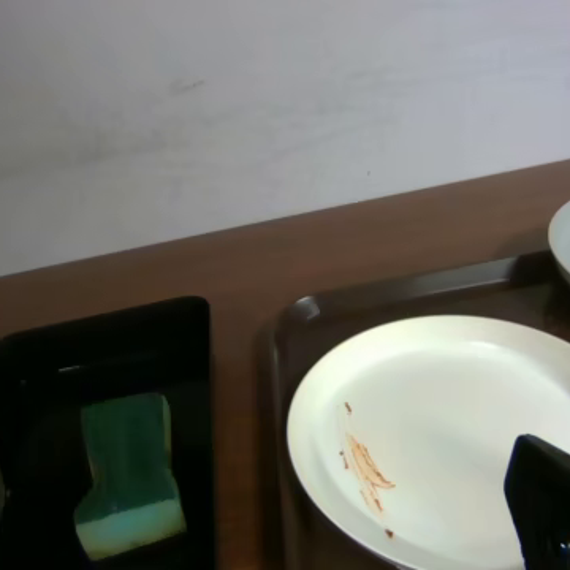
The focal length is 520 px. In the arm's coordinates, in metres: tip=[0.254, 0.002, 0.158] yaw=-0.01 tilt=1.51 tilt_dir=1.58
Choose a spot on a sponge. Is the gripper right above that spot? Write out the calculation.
Sponge: pixel (127, 513)
Where the gripper would land: below the image
Offset right in the image ≈ -0.096 m
Offset up in the image ≈ 0.104 m
Image right, in the arm's axes = (cos(yaw), sin(yaw)) = (cos(-0.01), sin(-0.01)) = (1.000, -0.010)
Image up, in the arm's axes = (-sin(yaw), cos(yaw)) = (0.010, 1.000)
Move = offset right · image right + offset up · image up = -0.096 · (1.000, -0.010) + 0.104 · (0.010, 1.000) = (-0.095, 0.105) m
Target = tip + move = (0.254, 0.002) + (-0.095, 0.105) = (0.159, 0.107) m
Length of the move = √((-0.095)² + 0.105²) = 0.142 m
Lined up (within 0.02 m)? 0.142 ≥ 0.02, so no
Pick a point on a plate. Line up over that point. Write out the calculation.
Plate: pixel (417, 402)
Where the gripper would land: below the image
Offset right in the image ≈ 0.069 m
Offset up in the image ≈ 0.181 m
Image right, in the arm's axes = (cos(yaw), sin(yaw)) = (cos(-0.01), sin(-0.01)) = (1.000, -0.010)
Image up, in the arm's axes = (-sin(yaw), cos(yaw)) = (0.010, 1.000)
Move = offset right · image right + offset up · image up = 0.069 · (1.000, -0.010) + 0.181 · (0.010, 1.000) = (0.071, 0.180) m
Target = tip + move = (0.254, 0.002) + (0.071, 0.180) = (0.325, 0.182) m
Length of the move = √(0.071² + 0.180²) = 0.193 m
Lined up before the move (within 0.02 m)? 0.193 ≥ 0.02, so no
